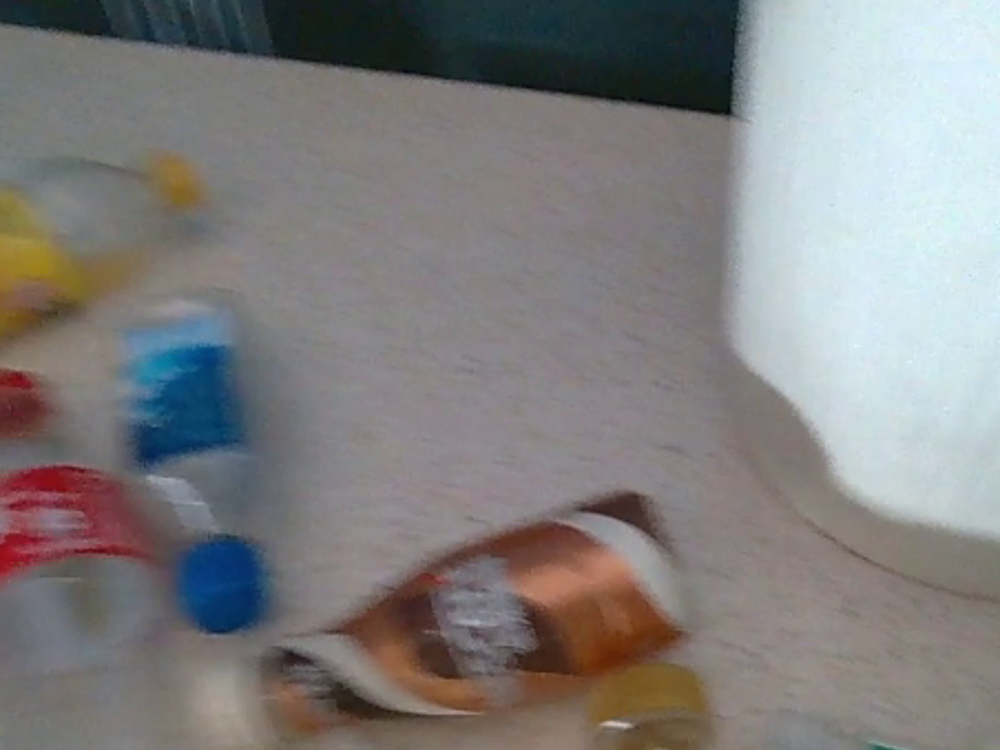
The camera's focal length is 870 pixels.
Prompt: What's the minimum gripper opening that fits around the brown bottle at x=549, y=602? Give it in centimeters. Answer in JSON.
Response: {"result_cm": 5.2}

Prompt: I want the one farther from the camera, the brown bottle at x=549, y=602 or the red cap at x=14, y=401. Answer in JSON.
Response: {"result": "red cap"}

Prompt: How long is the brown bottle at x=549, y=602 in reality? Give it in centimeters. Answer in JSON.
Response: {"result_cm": 15.0}

